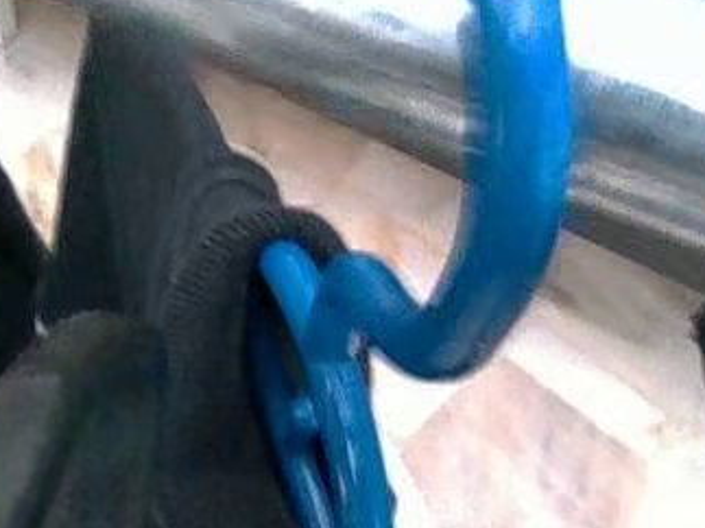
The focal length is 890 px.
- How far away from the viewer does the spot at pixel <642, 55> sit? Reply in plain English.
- About 7.8 centimetres from the camera.
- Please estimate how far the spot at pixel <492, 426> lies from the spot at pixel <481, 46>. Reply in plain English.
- About 102.0 centimetres.
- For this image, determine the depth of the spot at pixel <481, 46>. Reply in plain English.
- It's 7.2 centimetres away.
